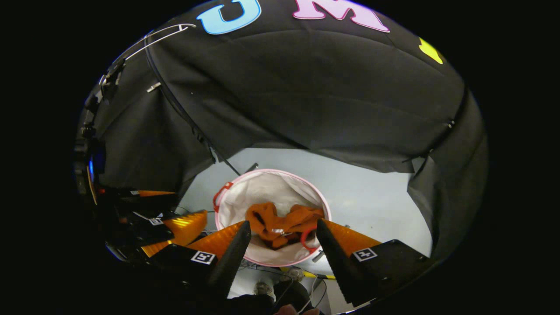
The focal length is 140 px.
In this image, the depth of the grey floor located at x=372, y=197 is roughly 31 in.
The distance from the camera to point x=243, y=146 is 44 in.
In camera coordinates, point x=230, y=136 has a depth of 40 in.
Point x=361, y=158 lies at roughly 35 in from the camera.
